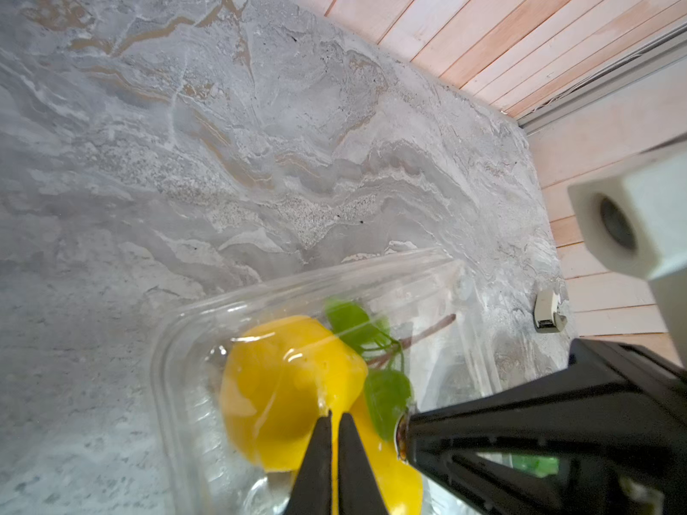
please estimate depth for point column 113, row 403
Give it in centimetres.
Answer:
11.2 cm
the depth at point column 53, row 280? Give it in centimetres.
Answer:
10.8 cm
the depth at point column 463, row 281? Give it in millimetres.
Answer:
312 mm
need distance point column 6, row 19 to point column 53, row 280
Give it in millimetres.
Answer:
103 mm
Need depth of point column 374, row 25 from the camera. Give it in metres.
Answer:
0.306 m
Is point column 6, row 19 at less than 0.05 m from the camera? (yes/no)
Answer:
No
